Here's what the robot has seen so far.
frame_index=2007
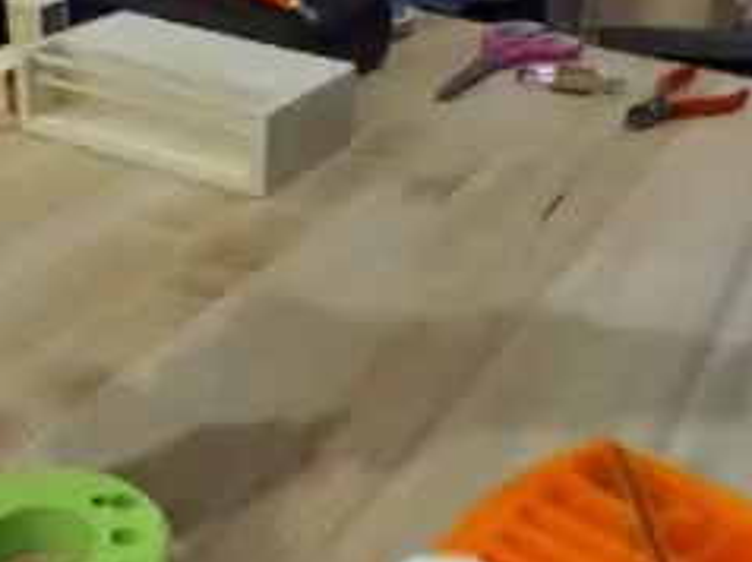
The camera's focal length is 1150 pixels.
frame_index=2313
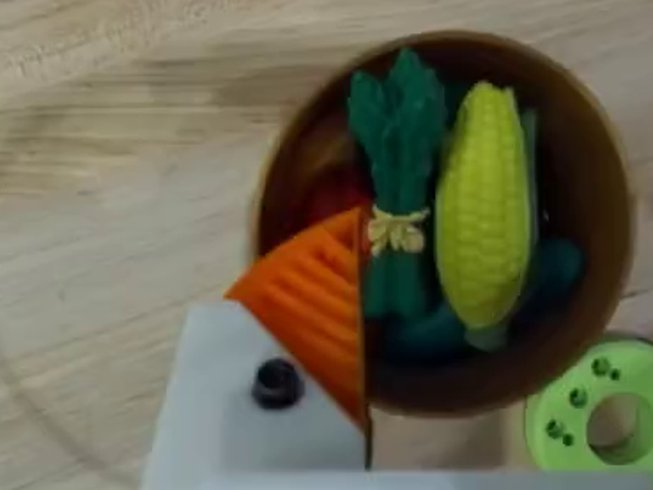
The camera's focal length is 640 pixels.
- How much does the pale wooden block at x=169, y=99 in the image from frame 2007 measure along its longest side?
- roughly 21.0 cm
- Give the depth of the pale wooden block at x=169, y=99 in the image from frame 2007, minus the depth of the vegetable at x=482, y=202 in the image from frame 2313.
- 45.5 cm
